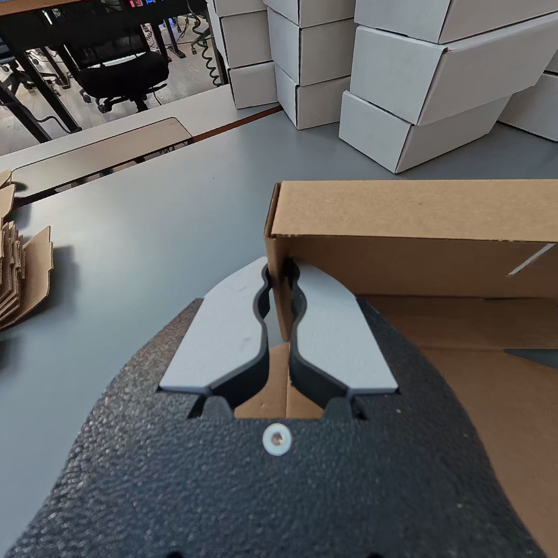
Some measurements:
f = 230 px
**Which of pixel (412, 57) or pixel (110, 187) is the shorter distance from the camera?**
Pixel (412, 57).

**Please verify whether the lens is less than 660 millimetres from pixel (227, 54). (Y/N)**
Y.

**Which is closer: pixel (529, 387), pixel (383, 422)?**
Pixel (383, 422).

